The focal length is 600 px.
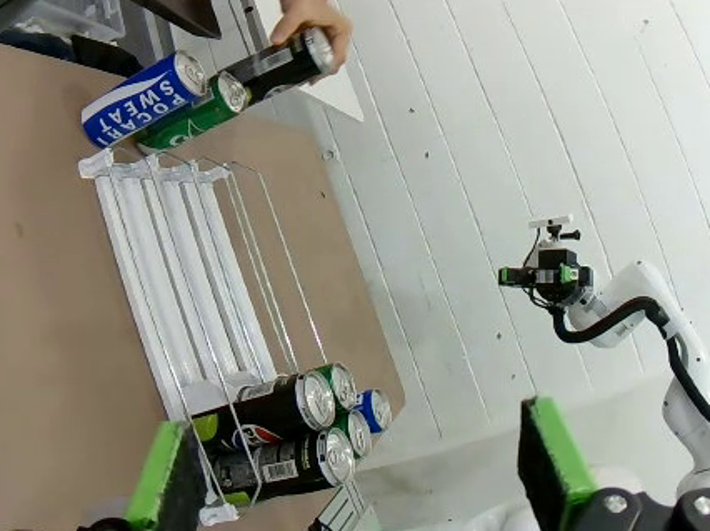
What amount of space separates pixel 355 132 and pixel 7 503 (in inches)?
77.33

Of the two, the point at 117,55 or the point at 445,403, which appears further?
the point at 445,403

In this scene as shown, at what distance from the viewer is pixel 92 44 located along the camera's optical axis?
1737mm

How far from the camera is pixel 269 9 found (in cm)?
123.8

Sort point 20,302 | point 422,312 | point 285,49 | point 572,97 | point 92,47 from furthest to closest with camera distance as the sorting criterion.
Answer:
1. point 422,312
2. point 572,97
3. point 92,47
4. point 285,49
5. point 20,302

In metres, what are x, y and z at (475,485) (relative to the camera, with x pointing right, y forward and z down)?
(0.450, 2.161, 0.837)

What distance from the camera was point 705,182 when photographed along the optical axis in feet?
5.96

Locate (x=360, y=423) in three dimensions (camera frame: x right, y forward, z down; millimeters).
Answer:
(5, 620, 166)

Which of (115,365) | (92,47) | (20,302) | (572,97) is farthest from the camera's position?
(572,97)

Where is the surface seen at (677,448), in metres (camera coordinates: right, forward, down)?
(1.129, 1.862, 0.662)

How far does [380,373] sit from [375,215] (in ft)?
3.75

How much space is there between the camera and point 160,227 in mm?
637

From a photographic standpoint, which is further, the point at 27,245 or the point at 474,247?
the point at 474,247

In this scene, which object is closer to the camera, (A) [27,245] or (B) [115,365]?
(A) [27,245]

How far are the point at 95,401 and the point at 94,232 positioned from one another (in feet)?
0.54

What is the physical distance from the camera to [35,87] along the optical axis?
0.51 metres

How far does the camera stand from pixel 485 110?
2030mm

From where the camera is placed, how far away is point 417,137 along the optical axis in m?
2.12

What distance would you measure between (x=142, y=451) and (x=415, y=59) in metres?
1.87

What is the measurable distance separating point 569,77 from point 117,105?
176.1 centimetres

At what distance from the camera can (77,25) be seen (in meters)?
1.80

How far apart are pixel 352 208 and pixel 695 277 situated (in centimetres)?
126.3

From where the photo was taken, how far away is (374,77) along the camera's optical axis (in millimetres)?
2145
